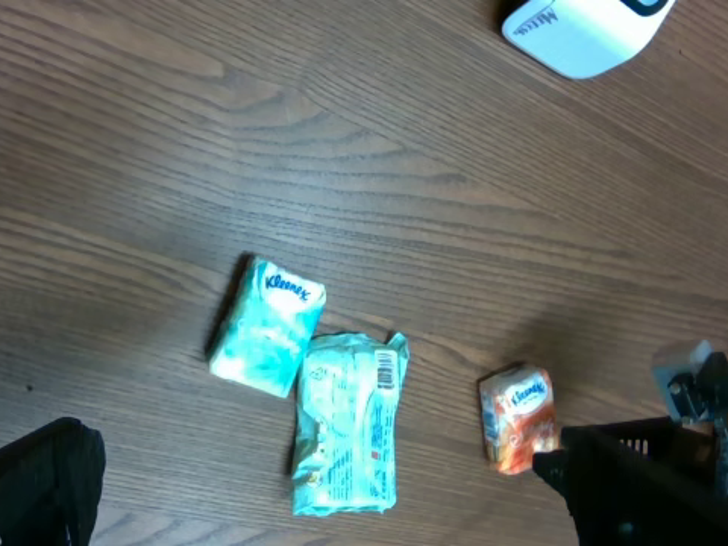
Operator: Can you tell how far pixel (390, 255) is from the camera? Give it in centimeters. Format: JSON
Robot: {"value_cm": 35.3}
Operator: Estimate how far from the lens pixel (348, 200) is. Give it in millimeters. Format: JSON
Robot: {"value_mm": 335}
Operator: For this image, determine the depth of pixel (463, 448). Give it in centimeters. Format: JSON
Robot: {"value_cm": 39.7}
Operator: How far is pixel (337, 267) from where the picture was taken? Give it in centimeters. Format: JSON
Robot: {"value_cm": 33.7}
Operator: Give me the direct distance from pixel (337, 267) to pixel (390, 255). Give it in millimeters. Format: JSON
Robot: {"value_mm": 41}
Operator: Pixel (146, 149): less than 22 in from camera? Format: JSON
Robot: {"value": true}
